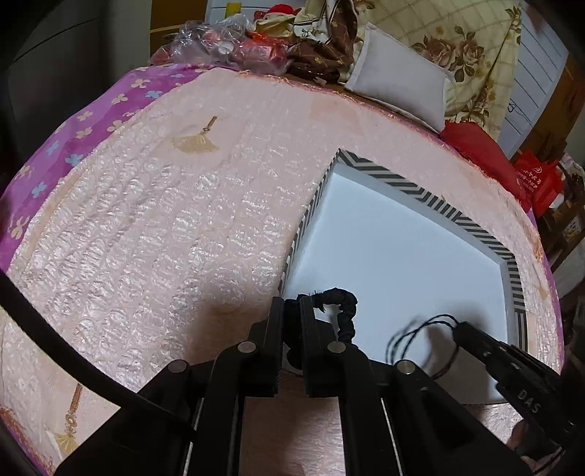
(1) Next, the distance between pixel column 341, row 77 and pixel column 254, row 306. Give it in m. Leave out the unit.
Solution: 0.787
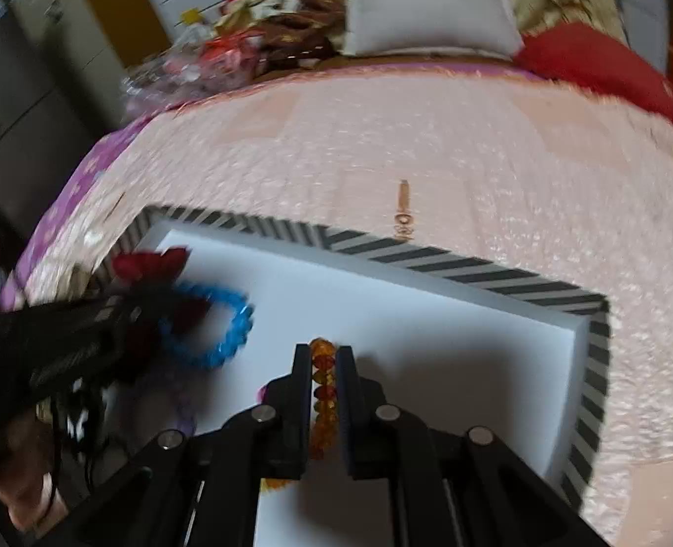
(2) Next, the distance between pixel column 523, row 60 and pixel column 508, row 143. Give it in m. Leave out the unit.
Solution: 0.368
